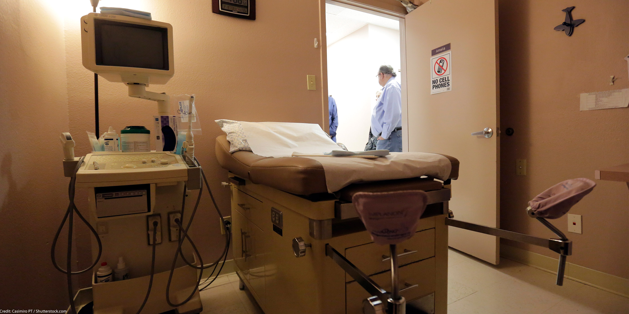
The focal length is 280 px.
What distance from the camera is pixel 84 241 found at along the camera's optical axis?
4.84ft

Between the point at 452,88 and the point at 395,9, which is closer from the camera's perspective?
the point at 452,88

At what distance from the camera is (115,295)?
1091 mm

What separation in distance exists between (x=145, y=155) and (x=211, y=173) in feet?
2.23

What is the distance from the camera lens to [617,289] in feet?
4.77

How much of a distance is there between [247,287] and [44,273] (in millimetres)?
814

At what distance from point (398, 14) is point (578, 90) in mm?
1467

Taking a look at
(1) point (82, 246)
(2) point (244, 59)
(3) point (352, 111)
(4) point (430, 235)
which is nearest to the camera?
(4) point (430, 235)

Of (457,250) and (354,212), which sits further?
(457,250)

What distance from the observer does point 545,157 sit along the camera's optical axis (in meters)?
1.71

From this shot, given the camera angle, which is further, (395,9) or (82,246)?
(395,9)

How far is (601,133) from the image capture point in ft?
4.89

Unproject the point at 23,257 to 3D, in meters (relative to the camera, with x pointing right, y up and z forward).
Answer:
(-1.03, -0.36, 1.01)

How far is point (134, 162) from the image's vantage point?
1.04m

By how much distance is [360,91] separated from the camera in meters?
4.56

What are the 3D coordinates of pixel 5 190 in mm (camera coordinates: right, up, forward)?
(-1006, -110, 926)

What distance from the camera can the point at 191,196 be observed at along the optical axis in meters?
1.28

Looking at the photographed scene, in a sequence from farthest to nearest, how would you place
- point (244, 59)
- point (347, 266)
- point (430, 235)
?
point (244, 59), point (430, 235), point (347, 266)

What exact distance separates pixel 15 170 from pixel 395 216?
50.8 inches

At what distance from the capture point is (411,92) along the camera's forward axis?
2432 mm

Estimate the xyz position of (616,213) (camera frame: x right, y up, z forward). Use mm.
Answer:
(1554, -293, 1459)

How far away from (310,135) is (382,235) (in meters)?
1.16

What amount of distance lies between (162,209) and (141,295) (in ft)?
1.11
